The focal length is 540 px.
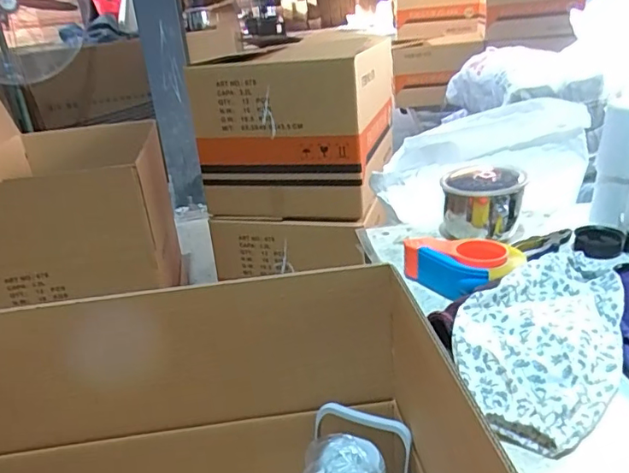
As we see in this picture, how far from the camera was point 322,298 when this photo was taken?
2.552ft

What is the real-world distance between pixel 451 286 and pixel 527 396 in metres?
0.265

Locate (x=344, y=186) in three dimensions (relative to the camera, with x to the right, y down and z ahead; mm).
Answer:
(86, -144, 1559)

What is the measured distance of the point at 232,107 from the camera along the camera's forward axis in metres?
1.518

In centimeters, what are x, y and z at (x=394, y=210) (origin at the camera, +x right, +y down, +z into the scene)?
(16.7, -5.3, 114.1)

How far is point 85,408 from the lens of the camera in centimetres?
80.8

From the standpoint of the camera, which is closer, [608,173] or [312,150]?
[608,173]

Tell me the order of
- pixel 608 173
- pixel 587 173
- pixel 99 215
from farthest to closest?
pixel 99 215
pixel 587 173
pixel 608 173

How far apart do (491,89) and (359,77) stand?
1178 mm

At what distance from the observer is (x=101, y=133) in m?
1.905

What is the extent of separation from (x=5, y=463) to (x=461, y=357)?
0.713m

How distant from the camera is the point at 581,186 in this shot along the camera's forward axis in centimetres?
113.0

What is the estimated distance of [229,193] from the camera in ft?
5.406

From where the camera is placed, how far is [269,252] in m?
1.711

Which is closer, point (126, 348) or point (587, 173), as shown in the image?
point (126, 348)

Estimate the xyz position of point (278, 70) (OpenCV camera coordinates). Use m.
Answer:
(-0.096, -0.432, 1.435)

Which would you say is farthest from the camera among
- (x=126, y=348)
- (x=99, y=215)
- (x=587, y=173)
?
(x=99, y=215)

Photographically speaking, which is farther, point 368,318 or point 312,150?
point 312,150

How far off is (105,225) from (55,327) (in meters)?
0.760

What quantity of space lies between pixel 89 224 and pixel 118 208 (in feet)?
0.360

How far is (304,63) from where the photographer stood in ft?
4.629

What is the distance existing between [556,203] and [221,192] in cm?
94.8

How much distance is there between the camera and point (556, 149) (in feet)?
3.870
